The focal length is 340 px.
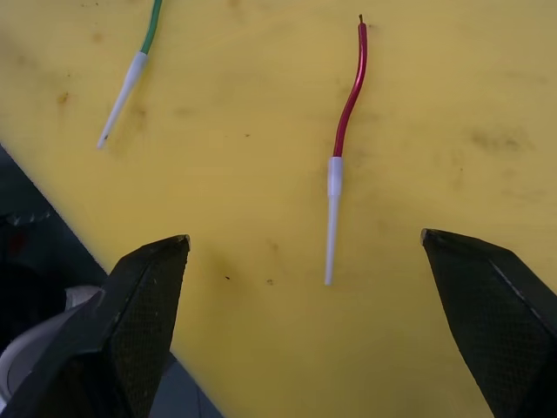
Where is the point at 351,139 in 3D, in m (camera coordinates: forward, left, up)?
(0.124, -0.026, 0.025)

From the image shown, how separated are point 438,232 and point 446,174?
0.109 ft

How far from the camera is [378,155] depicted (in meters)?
0.122

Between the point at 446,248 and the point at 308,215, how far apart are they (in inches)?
1.78

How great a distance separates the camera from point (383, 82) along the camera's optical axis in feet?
0.422

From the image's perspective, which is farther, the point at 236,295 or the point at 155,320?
the point at 236,295

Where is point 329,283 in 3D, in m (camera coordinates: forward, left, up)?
(0.111, -0.016, -0.025)

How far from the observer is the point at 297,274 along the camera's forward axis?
0.369 ft

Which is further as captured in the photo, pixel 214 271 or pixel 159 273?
pixel 214 271

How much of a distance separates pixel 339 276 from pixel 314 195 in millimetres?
29

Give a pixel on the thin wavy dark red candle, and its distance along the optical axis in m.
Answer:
(354,93), 0.126 m

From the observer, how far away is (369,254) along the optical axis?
0.368ft

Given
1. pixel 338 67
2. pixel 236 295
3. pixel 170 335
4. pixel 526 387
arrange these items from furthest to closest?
pixel 338 67
pixel 236 295
pixel 170 335
pixel 526 387

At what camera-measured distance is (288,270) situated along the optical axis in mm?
113

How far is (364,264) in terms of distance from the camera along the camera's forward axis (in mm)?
111

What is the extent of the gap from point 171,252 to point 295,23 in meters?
0.107

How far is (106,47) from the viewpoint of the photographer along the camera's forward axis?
0.462 feet

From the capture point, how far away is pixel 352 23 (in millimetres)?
135
